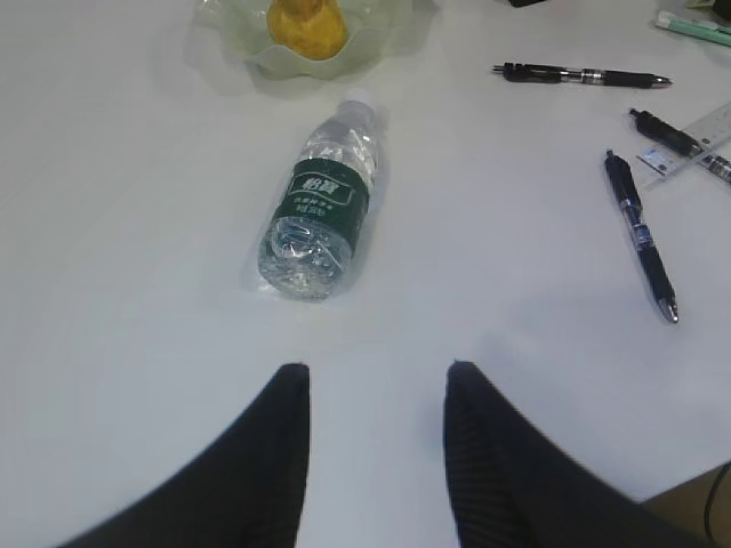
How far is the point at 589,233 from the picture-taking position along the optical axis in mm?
403

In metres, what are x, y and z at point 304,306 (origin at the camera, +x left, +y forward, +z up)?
(0.043, 0.395, -0.036)

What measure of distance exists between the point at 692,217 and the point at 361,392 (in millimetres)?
264

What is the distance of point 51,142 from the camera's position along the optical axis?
52.2 cm

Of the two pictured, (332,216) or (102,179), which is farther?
(102,179)

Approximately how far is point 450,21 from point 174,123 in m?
0.286

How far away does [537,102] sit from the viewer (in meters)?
0.483

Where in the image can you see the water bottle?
(321,207)

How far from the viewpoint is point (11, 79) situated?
23.00 inches

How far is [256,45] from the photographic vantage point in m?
0.556

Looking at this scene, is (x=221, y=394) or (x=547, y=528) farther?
(x=221, y=394)

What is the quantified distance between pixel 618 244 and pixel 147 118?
1.377 ft

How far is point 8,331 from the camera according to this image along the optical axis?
41.1cm

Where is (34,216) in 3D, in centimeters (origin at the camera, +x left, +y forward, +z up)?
(27.6, 47.2, 3.2)

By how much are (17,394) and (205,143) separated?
0.244 m

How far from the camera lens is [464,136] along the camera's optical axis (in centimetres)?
47.0

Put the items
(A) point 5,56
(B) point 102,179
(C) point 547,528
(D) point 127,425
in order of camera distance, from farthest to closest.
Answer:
(A) point 5,56, (B) point 102,179, (D) point 127,425, (C) point 547,528

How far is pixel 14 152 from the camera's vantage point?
0.520m
